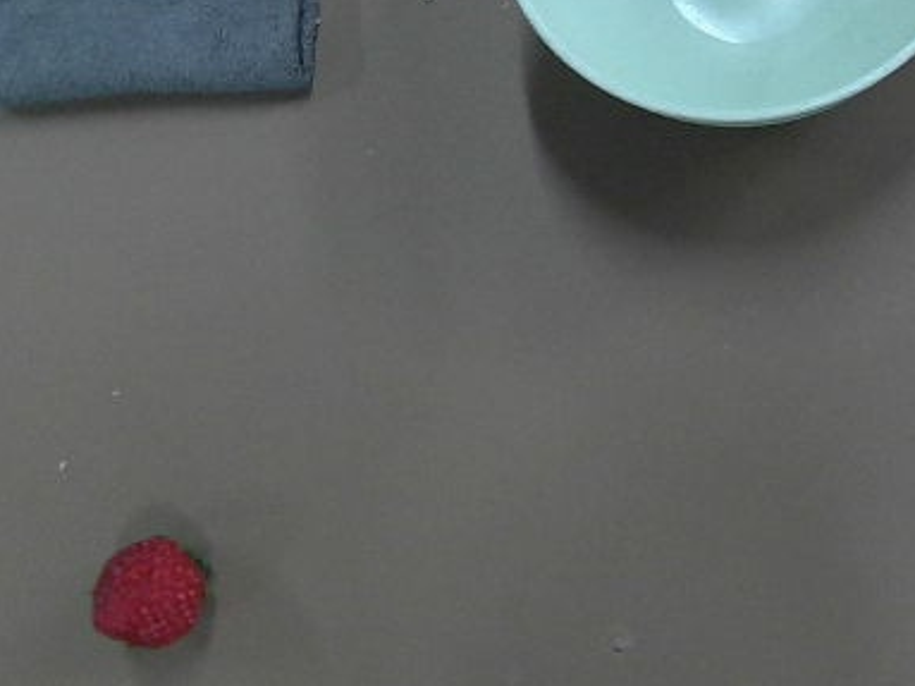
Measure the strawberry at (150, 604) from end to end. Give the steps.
Actual span ≈ 3.2 cm
Endpoints: (150, 536), (150, 648)
Apparent span = 648 - 536 = 112 px
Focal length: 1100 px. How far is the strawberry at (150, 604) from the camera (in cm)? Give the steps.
Depth = focal length × actual span / apparent span = 1100 × 3.2 / 112 = 31.4 cm
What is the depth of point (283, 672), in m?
0.336
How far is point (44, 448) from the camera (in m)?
0.362
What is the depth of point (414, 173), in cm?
35.7
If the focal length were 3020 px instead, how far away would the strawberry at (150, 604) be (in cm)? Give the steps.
Depth = focal length × actual span / apparent span = 3020 × 3.2 / 112 = 86.3 cm
